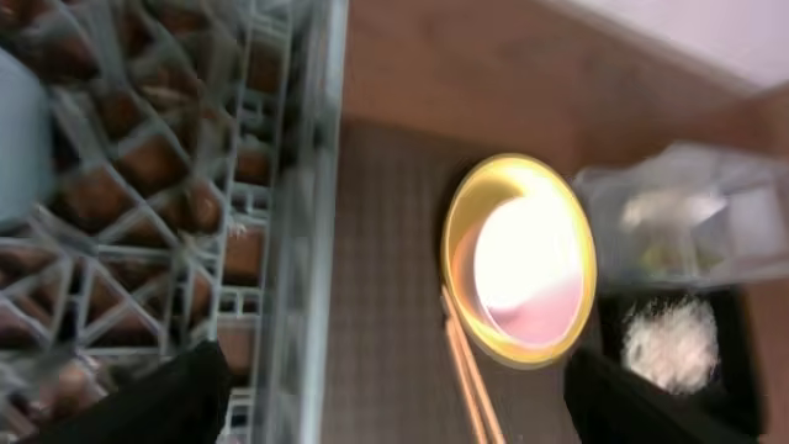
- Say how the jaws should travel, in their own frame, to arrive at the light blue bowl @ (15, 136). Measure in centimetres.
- left 15 cm, then up 3 cm, then forward 8 cm
